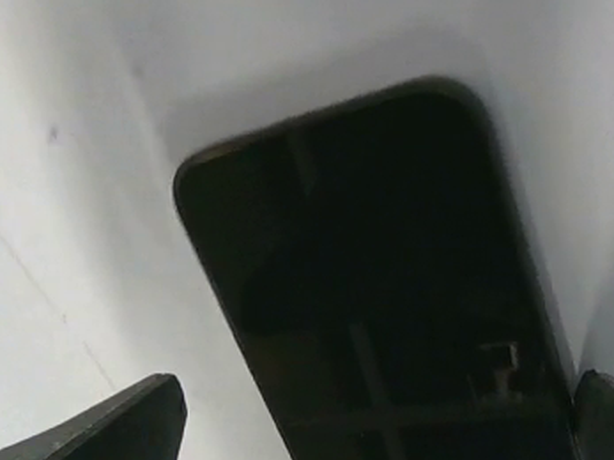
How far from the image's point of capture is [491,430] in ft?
0.51

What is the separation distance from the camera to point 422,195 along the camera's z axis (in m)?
0.14

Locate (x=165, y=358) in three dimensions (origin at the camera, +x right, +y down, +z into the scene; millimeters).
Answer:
(-41, 37, 203)

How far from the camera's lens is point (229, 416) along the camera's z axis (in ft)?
0.67

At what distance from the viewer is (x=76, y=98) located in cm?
18.0

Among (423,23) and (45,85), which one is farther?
(45,85)

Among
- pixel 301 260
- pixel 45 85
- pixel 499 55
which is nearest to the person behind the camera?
pixel 499 55

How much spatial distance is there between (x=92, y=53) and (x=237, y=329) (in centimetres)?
7.3

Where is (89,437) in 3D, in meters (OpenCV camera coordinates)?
(-0.033, 0.031, 0.104)

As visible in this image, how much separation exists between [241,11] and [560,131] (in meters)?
0.07

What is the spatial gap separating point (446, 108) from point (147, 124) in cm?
7.6

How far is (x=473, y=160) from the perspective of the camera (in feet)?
0.45

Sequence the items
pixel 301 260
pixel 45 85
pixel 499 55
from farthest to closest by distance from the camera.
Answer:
1. pixel 45 85
2. pixel 301 260
3. pixel 499 55

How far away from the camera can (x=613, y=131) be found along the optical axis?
5.23 inches

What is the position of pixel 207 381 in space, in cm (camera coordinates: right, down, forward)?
(-2.9, 4.4, 20.1)

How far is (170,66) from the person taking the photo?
16.6 centimetres

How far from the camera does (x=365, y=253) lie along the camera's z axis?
15.2 cm

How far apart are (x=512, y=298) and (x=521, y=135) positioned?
3.4 centimetres

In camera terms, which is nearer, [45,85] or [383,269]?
[383,269]

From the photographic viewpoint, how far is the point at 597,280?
0.474 feet

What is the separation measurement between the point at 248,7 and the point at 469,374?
0.305ft

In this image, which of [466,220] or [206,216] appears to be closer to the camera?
[466,220]

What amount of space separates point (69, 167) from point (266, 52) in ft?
0.22
